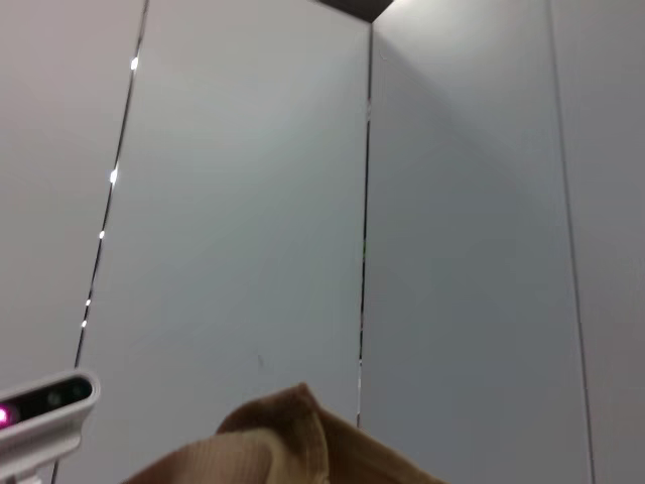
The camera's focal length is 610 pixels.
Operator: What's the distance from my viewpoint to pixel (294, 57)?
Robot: Along the camera's viewing axis, pixel (294, 57) is 106.2 centimeters out.
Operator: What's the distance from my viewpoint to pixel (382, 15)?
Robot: Along the camera's viewing axis, pixel (382, 15) is 111.5 centimeters out.
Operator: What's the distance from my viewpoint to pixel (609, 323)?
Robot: Along the camera's viewing axis, pixel (609, 323) is 61.1 centimeters out.
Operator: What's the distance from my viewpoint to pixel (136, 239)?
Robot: Along the camera's viewing axis, pixel (136, 239) is 83.8 centimeters out.
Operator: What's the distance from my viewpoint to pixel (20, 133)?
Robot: Along the camera's viewing axis, pixel (20, 133) is 80.4 centimeters out.
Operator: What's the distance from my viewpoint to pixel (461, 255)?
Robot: Along the camera's viewing axis, pixel (461, 255) is 81.1 centimeters out.
